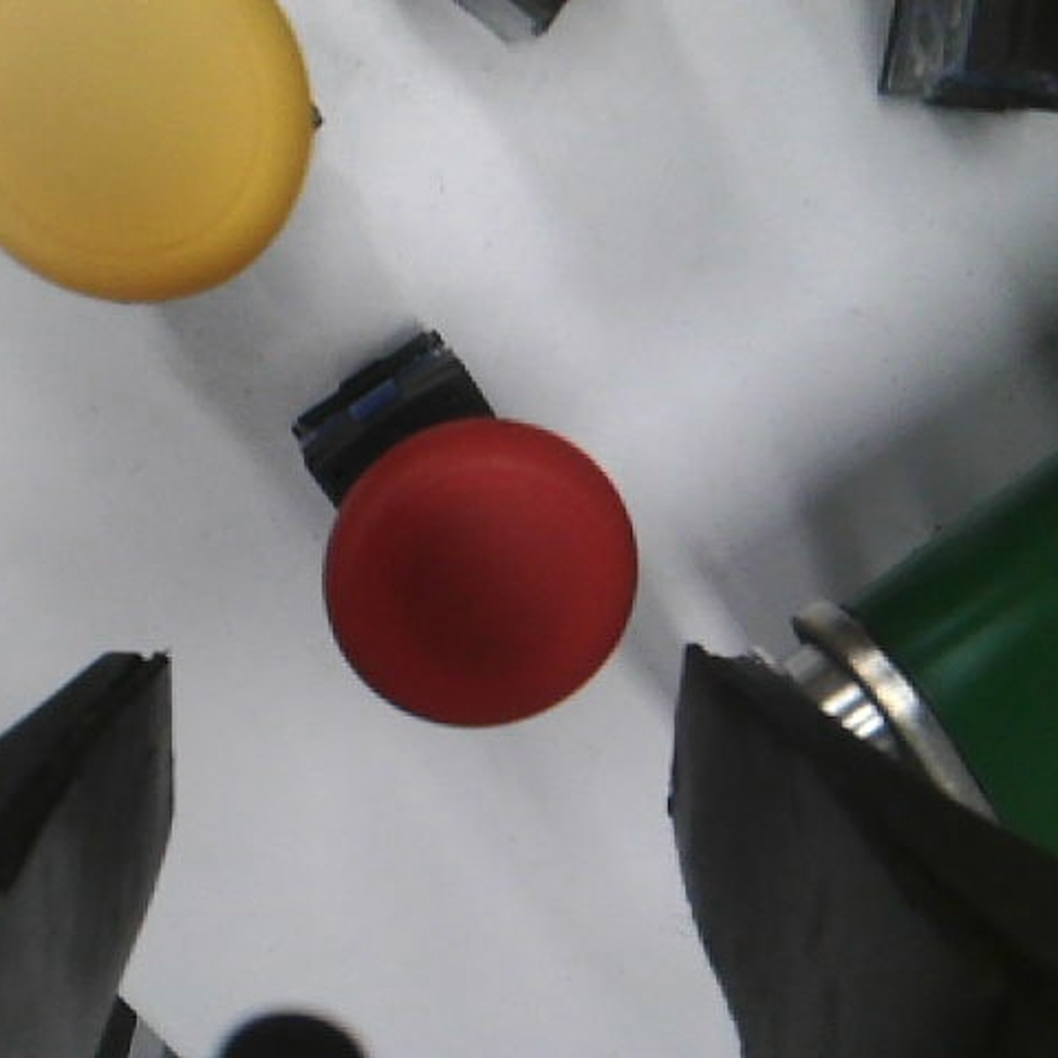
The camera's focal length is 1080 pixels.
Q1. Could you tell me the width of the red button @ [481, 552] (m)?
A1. Roughly 0.037 metres.

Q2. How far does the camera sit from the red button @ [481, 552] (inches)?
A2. The red button @ [481, 552] sits about 5.0 inches away.

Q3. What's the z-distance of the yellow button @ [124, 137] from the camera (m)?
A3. Around 0.110 metres.

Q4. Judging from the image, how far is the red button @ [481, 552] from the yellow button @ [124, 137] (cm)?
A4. My estimate is 5.9 centimetres.

